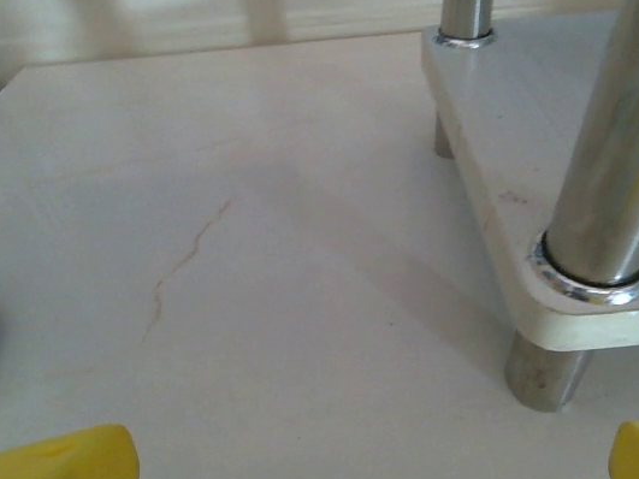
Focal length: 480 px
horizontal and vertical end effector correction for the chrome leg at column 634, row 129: right by 0.05m; up by 0.06m
